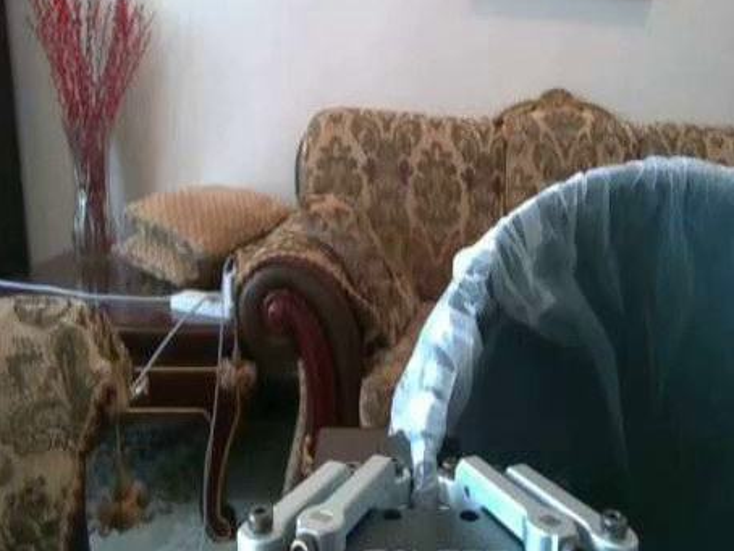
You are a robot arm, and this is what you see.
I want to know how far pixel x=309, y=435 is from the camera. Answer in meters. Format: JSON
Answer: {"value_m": 1.42}
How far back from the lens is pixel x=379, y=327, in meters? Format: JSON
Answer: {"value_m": 1.49}
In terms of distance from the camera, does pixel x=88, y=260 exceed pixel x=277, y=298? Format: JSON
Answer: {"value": true}
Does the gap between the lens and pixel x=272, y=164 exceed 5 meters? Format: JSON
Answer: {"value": false}
